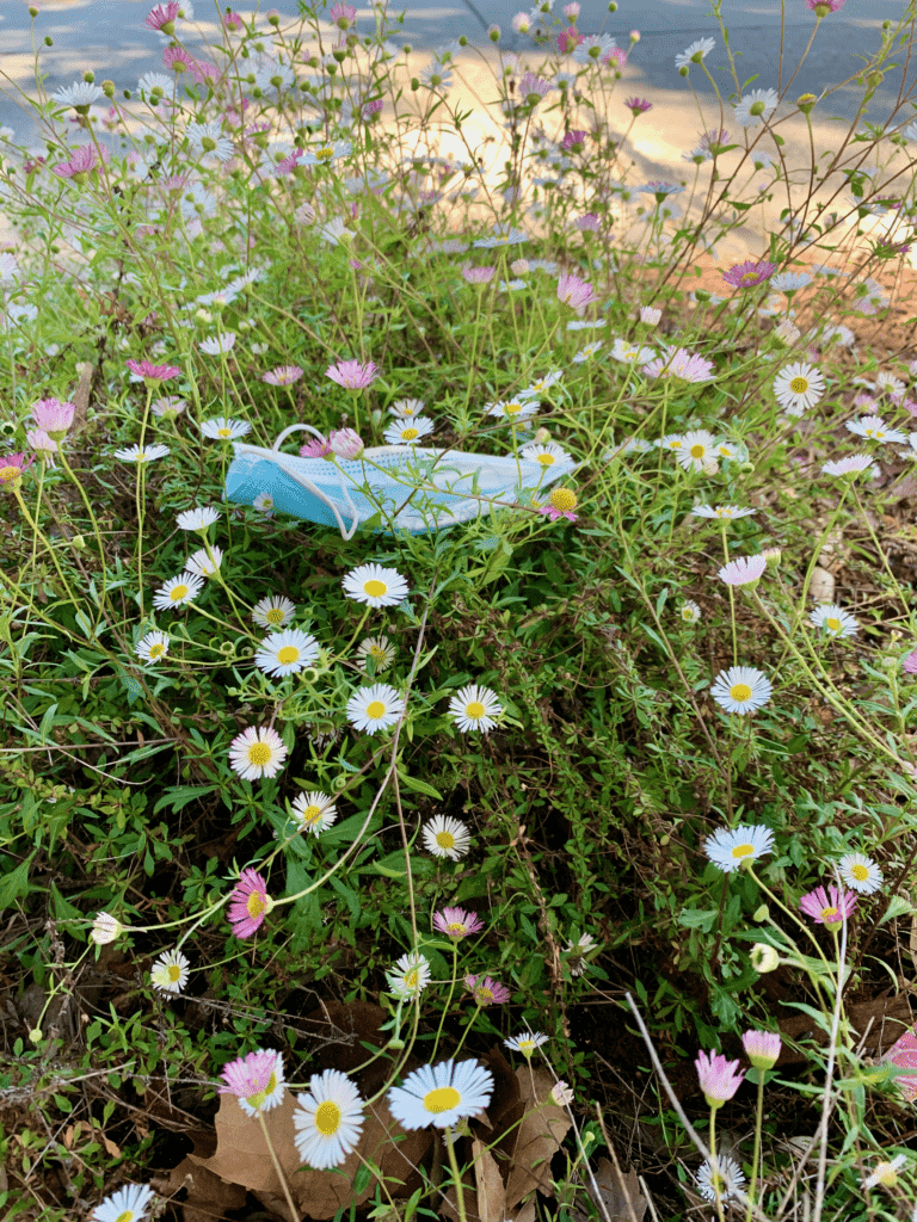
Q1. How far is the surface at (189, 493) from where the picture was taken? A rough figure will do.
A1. approximately 0.43 metres

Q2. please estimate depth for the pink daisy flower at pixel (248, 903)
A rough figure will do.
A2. approximately 0.30 metres

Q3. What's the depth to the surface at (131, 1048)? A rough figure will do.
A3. approximately 0.32 metres

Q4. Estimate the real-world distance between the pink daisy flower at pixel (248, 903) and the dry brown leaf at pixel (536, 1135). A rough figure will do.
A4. approximately 0.11 metres

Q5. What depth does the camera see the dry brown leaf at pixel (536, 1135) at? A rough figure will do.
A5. approximately 0.33 metres

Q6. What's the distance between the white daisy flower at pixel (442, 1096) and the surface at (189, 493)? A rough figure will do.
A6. approximately 0.24 metres

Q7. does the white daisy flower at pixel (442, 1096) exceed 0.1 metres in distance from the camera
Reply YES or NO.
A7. YES

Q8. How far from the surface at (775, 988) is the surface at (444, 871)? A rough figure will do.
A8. approximately 0.11 metres

